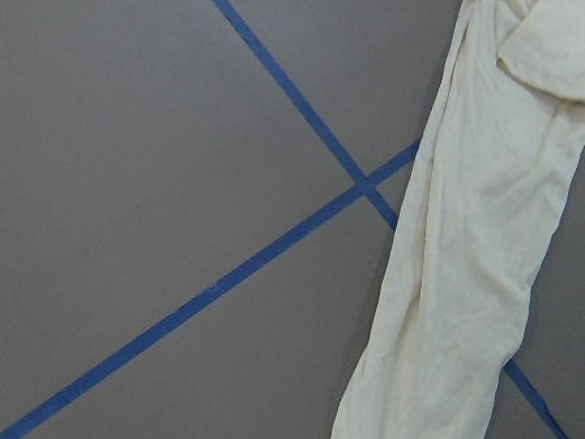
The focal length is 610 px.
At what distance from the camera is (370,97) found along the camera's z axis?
1.547ft

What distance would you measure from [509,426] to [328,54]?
0.980 feet

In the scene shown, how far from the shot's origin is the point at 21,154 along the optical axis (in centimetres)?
40.9

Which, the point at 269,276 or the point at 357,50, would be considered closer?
the point at 269,276

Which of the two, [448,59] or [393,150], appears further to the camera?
[448,59]

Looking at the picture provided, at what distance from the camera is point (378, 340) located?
15.92 inches

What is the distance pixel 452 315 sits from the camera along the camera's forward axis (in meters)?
0.421

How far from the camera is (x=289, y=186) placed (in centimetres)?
43.8

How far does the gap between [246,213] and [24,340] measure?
0.554ft

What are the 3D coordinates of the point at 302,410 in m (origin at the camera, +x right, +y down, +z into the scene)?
(0.007, 0.126, 0.394)

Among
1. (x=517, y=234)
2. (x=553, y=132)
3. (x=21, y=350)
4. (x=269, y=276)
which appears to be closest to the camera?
(x=21, y=350)

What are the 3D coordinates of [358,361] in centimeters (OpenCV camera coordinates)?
(4.5, 9.6, 41.0)

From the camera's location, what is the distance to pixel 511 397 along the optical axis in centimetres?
42.2

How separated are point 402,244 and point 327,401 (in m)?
0.121

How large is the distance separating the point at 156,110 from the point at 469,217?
23.8 cm

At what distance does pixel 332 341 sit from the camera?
0.411 metres

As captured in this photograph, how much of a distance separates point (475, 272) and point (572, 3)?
257 millimetres

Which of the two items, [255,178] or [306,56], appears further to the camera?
[306,56]

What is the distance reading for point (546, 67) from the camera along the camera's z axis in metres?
0.505

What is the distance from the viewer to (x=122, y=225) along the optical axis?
40.7 cm

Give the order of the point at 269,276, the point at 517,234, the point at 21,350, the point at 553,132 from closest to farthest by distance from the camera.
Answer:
the point at 21,350 → the point at 269,276 → the point at 517,234 → the point at 553,132

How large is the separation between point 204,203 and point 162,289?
0.067 metres

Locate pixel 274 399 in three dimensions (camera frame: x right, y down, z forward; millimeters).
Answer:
(-11, 118, 392)
